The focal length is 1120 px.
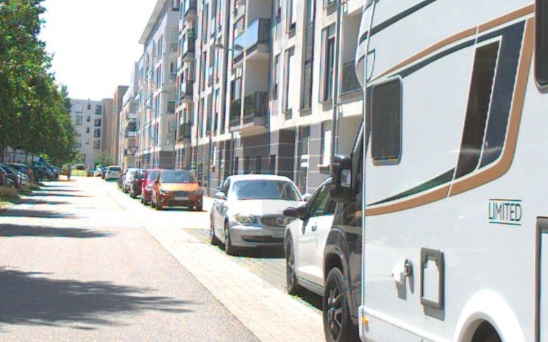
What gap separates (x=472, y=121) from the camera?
20.7ft

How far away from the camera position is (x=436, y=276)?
266 inches

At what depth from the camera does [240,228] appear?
66.7ft

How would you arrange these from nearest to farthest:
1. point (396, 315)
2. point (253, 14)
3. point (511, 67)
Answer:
1. point (511, 67)
2. point (396, 315)
3. point (253, 14)

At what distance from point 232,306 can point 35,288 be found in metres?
2.86

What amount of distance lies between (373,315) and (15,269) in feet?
30.7

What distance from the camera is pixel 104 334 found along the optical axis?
10039 mm

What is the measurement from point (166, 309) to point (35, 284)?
297 centimetres

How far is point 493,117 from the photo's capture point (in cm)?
585

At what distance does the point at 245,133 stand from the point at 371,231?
43838mm

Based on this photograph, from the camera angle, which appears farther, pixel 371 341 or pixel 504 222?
pixel 371 341

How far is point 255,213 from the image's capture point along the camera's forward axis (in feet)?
66.7

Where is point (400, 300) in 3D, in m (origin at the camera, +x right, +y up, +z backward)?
(0.81, -0.80, -7.41)

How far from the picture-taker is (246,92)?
161ft

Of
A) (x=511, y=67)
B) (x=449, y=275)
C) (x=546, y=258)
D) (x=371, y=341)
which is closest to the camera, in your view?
(x=546, y=258)

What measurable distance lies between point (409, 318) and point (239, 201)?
540 inches

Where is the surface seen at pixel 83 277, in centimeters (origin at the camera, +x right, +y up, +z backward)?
(-263, -141, -1539)

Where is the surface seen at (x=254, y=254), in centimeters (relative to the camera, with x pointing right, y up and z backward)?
(-36, -144, -2048)

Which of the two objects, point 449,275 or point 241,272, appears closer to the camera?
point 449,275

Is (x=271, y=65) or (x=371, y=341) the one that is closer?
(x=371, y=341)

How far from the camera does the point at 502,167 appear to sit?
5.82m

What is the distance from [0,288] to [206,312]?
315 centimetres

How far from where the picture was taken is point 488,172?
6.01 meters
